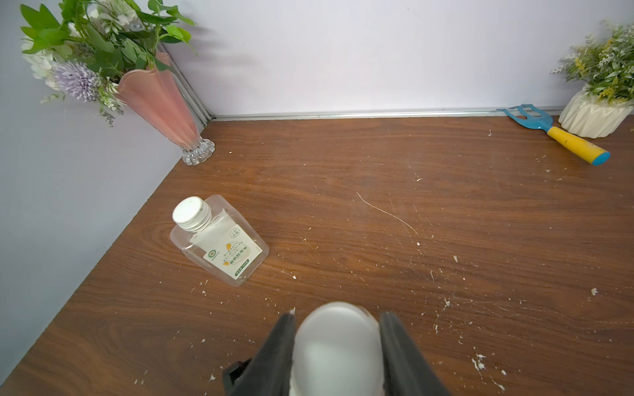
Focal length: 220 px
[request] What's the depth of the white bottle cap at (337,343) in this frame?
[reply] 81 millimetres
